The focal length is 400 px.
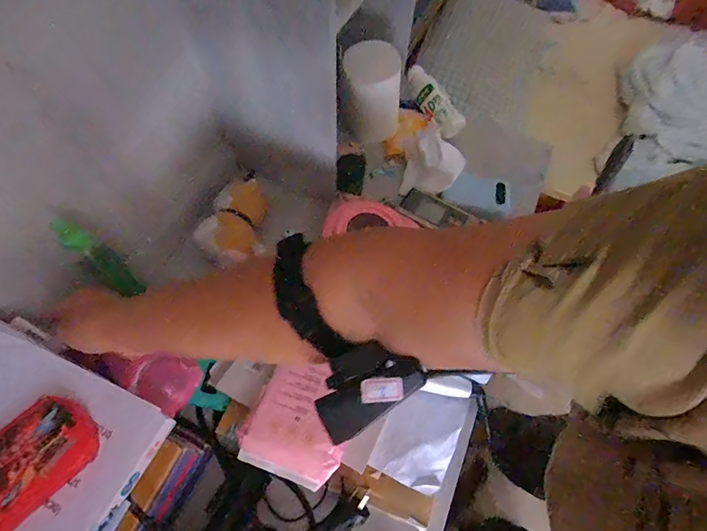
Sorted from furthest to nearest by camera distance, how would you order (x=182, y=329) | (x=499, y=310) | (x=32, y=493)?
(x=182, y=329), (x=32, y=493), (x=499, y=310)

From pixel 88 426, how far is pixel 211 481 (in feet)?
0.475

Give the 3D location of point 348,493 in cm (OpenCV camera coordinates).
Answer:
(-0.6, 24.8, 43.2)

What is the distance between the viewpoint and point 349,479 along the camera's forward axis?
17.10 inches

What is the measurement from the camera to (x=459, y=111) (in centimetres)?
69.5

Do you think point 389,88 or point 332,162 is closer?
point 332,162

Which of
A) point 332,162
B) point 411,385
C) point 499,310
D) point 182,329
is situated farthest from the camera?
point 332,162

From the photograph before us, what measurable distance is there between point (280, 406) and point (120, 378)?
157 millimetres

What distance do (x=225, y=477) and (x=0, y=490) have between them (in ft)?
0.624

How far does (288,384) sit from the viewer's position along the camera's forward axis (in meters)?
0.419

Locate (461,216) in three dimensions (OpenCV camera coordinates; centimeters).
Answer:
(16.1, -7.4, 59.1)

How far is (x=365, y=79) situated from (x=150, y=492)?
0.639 metres

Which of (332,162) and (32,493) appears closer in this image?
(32,493)

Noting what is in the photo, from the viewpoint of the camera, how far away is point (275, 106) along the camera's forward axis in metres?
0.533

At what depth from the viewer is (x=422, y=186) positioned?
63.3 cm

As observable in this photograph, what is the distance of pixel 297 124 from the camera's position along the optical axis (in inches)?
21.40

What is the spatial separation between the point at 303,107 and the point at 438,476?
476 millimetres

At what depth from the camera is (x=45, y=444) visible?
1.041 feet

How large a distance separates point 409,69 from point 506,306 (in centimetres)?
65.8

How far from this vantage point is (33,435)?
0.317 m

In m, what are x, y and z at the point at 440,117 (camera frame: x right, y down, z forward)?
(0.156, -0.265, 0.708)

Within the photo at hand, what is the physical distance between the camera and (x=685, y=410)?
14.7 centimetres

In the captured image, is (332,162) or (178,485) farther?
(332,162)
